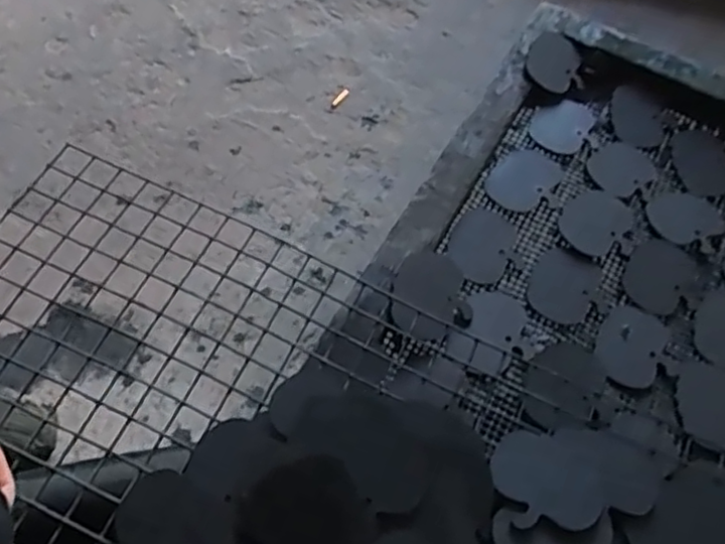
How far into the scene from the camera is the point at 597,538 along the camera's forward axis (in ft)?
1.456

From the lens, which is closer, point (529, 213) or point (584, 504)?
point (584, 504)

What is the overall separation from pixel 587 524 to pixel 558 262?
22.9cm

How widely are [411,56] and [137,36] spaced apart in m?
0.426

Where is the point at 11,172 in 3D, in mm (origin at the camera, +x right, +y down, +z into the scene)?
(-468, -132, 886)

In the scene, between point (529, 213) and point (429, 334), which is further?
point (529, 213)

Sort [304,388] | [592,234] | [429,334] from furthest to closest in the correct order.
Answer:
[592,234]
[429,334]
[304,388]

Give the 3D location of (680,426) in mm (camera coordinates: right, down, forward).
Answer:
(245, 119, 513)

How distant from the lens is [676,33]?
102.9 cm

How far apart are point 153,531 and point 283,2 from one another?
0.882m

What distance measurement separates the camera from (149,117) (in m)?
0.950

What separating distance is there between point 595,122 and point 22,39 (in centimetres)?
85.6

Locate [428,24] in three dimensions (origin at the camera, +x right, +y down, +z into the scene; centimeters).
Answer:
(10.4, -38.9, 104.5)

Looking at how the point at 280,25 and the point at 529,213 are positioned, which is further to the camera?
the point at 280,25

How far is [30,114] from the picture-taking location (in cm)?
94.6

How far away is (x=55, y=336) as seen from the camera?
2.554 feet

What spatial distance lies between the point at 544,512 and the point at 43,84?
90.3cm

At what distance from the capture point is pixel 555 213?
60.9cm

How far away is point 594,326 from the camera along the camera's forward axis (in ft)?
1.840

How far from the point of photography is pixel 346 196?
88.8cm

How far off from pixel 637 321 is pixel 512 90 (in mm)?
258

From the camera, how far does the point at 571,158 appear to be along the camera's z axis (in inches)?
25.18

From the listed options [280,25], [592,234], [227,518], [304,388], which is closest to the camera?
[227,518]
